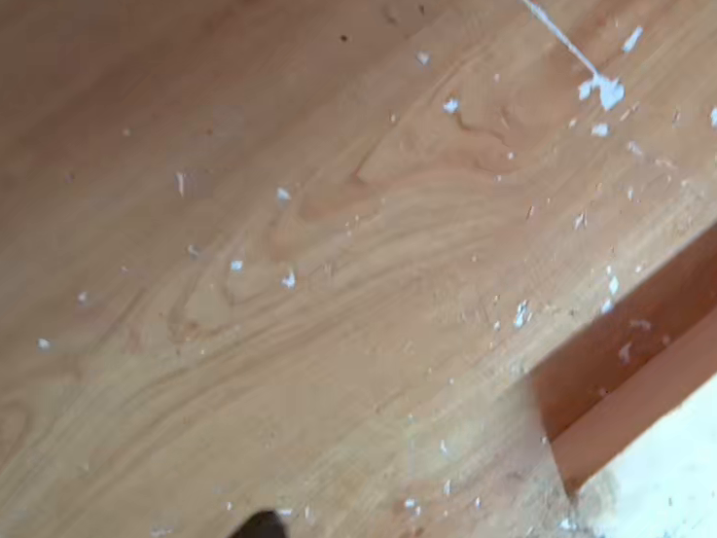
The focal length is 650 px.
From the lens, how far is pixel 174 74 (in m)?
0.25

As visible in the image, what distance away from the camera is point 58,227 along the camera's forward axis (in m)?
0.26

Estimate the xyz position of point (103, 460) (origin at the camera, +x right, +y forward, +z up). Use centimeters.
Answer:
(-7.8, 26.6, -5.7)

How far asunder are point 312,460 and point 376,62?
0.13m

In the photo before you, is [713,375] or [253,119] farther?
[253,119]

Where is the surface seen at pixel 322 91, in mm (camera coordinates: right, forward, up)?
(-11, 239, 59)

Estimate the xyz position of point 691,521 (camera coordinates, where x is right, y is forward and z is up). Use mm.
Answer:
(105, 199, -76)

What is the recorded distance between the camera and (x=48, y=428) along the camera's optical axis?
0.27 meters

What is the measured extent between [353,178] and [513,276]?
66 millimetres

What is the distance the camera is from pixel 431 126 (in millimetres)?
235

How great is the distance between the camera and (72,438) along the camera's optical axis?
10.48 inches

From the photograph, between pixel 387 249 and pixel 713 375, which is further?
pixel 387 249

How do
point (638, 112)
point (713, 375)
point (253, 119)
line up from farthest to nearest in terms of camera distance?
point (253, 119) → point (638, 112) → point (713, 375)

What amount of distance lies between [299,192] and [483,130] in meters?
0.07

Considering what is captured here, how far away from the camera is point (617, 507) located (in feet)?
0.66

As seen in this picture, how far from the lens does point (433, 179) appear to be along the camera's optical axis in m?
0.24

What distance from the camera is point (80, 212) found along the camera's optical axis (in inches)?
10.09

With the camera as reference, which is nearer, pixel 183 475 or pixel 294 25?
pixel 294 25

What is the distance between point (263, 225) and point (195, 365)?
0.05 meters

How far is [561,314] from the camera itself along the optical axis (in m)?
0.24

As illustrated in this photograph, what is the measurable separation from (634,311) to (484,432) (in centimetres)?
6.9

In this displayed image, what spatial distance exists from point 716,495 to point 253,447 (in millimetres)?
157

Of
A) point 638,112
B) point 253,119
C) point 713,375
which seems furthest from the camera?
point 253,119
